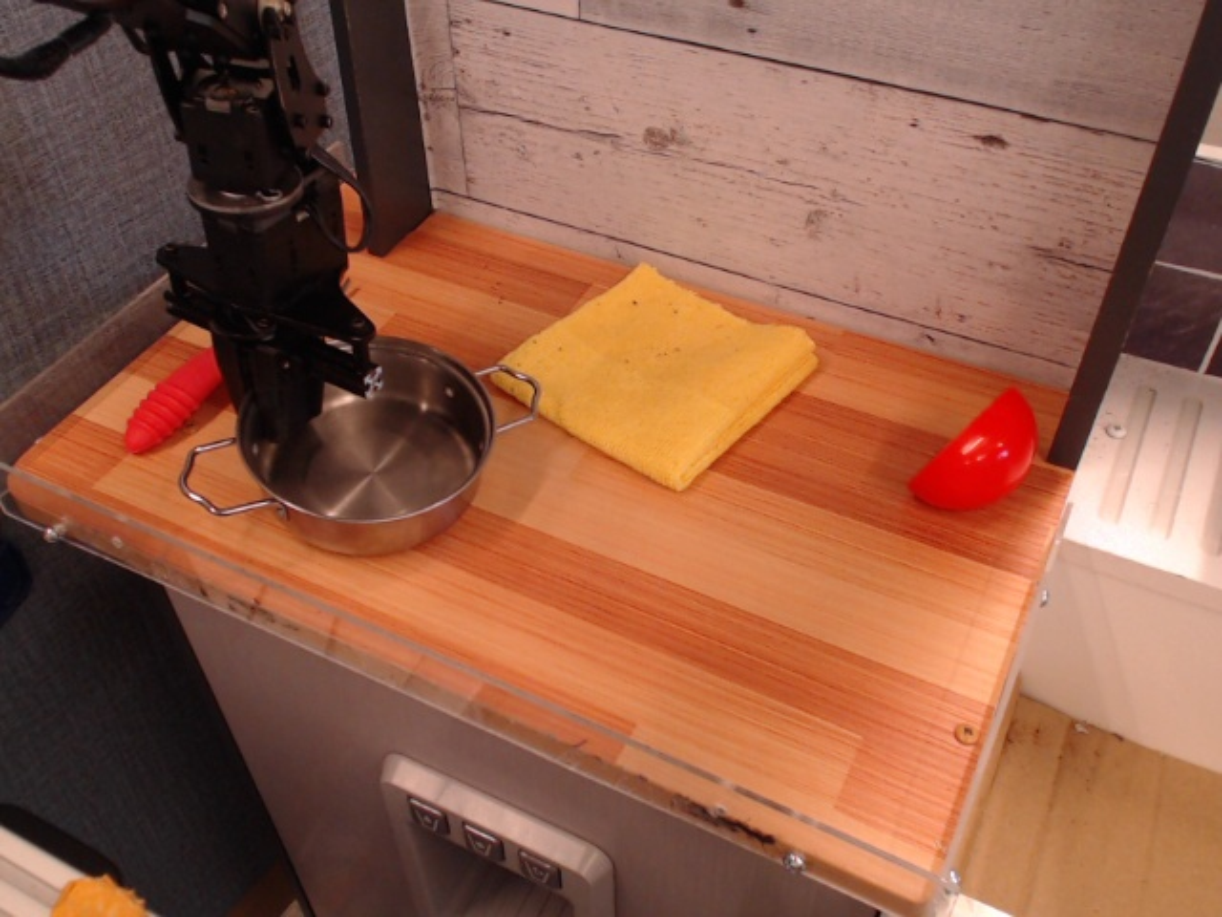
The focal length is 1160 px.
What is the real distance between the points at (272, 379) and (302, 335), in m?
0.021
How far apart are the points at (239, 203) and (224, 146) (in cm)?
1.9
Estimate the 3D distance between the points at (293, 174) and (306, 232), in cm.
2.2
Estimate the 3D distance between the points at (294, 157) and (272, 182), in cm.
1.2
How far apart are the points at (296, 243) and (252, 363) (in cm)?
6.5
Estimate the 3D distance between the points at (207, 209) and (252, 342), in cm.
6.9
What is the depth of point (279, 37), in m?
0.367
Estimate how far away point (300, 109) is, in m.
0.395
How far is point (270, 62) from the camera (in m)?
0.369
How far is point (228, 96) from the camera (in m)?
0.385
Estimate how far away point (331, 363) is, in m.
0.438
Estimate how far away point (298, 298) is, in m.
0.437
